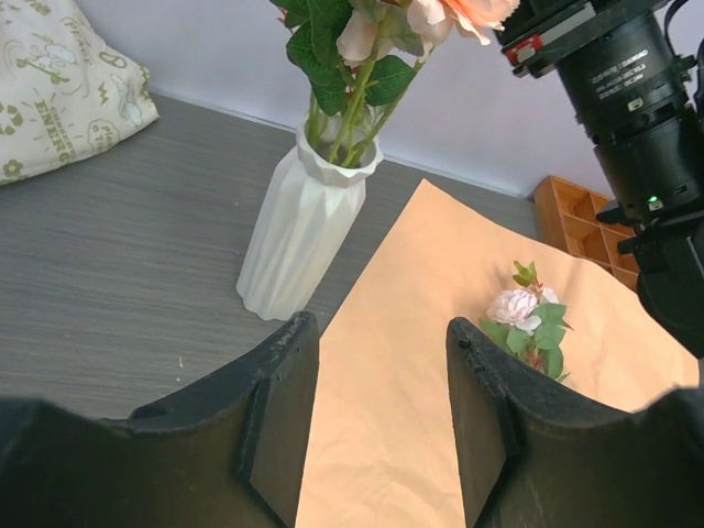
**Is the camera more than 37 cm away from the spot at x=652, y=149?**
no

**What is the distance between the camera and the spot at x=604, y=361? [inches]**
25.8

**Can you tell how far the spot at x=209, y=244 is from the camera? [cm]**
55.5

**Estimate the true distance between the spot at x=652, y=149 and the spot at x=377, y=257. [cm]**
40.7

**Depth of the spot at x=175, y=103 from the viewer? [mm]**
654

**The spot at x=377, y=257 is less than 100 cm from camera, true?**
yes

